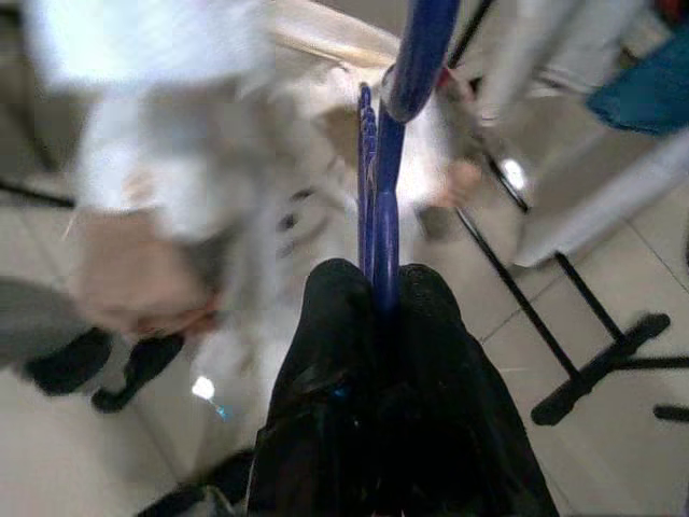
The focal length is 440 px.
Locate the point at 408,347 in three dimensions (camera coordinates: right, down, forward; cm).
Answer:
(1.0, 1.5, 6.9)

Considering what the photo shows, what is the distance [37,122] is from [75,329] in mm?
637

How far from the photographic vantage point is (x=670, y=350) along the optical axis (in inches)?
34.55

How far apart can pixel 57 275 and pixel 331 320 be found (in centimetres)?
87.4

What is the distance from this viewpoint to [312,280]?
0.08 m

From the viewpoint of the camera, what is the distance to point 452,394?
0.200 feet

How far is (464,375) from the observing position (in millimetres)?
63

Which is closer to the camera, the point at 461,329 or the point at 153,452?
the point at 461,329

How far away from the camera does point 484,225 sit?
88.1 cm

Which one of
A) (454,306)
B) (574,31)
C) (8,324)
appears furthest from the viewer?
(574,31)

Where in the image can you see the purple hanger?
[413,55]

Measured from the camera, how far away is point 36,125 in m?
0.85

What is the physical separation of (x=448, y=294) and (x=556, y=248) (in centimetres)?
70.8

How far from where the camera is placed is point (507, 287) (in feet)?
2.80

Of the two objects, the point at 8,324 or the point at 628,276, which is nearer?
the point at 8,324

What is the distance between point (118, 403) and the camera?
73.9cm

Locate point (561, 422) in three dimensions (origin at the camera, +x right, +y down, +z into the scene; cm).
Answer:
(40.3, 31.7, 80.8)

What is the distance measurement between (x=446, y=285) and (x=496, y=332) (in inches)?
31.28
